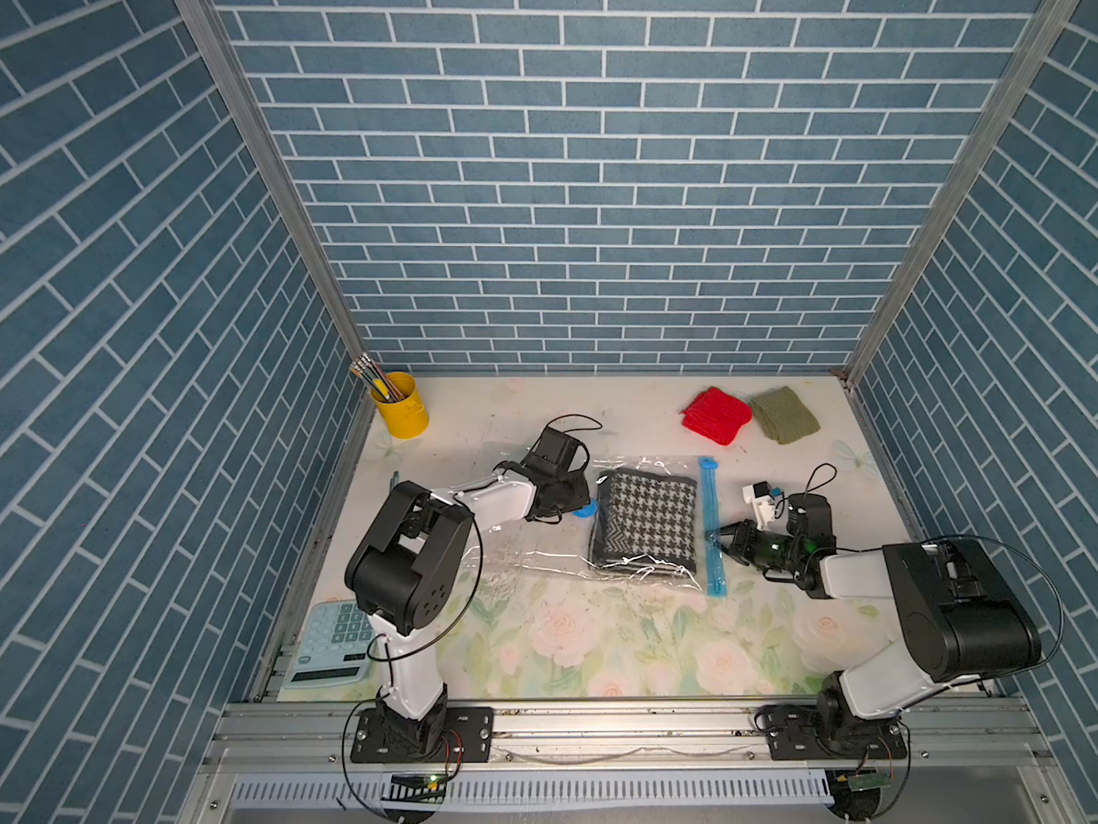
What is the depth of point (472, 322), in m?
1.150
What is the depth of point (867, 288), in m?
1.086
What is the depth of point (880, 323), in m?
1.133
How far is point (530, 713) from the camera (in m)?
0.779
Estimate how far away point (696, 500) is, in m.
0.979
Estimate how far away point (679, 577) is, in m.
0.879
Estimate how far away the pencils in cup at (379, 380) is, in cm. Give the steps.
Edge pixels: (358, 359), (400, 401)
Real size ≈ 11.6 cm
Apparent size = sqrt((400 - 358)^2 + (401 - 359)^2) = 59 px
Focal length ≈ 500 px
Depth = focal length * real size / apparent size = 500 * 11.6 / 59 = 98.3 cm
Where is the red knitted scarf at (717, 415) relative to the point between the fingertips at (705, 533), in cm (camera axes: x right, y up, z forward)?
6.5, 21.9, 17.0
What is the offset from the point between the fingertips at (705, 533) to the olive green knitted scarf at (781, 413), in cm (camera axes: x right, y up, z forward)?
20.4, 22.5, 17.0
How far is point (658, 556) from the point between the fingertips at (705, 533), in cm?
10.6
